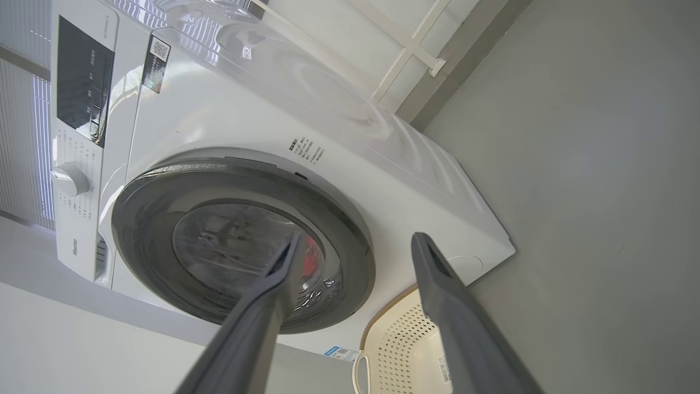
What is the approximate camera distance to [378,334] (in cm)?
66.8

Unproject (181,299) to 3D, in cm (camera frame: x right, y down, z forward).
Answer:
(-36.4, 17.8, 58.0)

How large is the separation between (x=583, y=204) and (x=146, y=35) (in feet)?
2.41

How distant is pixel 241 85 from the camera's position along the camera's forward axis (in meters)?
0.35

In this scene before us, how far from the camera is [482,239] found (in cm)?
51.4

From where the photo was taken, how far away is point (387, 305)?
2.096ft

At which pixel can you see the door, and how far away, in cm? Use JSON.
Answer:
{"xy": [147, 219], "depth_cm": 44.2}

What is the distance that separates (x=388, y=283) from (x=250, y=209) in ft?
1.08

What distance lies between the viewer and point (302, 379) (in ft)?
3.84

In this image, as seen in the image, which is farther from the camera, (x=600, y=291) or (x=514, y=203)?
(x=514, y=203)

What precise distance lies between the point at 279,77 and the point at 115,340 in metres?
1.90

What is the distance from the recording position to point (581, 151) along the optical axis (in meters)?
0.53

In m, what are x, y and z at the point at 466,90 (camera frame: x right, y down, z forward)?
(0.461, -0.499, 1.039)

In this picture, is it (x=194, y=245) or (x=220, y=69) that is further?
(x=194, y=245)

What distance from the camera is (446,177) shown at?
25.05 inches

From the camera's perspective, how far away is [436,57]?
1243 millimetres

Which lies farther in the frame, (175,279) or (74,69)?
(175,279)

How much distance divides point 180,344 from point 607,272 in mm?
2053
